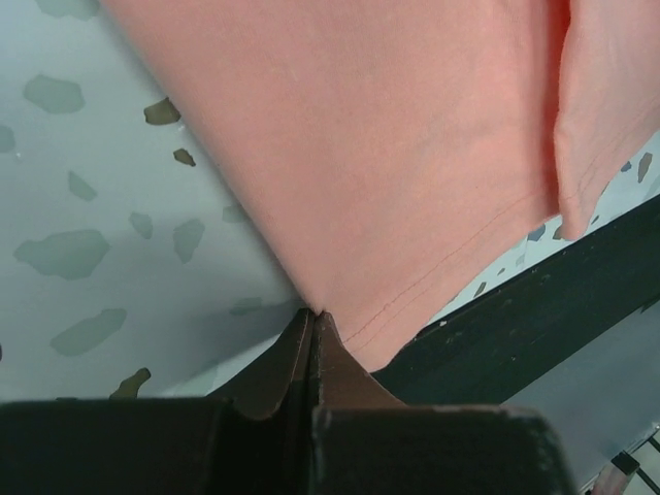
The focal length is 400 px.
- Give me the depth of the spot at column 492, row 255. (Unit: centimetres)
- 18 centimetres.
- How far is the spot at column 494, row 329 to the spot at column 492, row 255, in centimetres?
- 7 centimetres.
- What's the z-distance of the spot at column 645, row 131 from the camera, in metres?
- 0.20 metres.
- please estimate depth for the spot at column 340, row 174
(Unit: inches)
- 5 inches.
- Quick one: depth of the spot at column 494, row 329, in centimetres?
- 23 centimetres.
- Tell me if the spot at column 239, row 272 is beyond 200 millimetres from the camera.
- No.
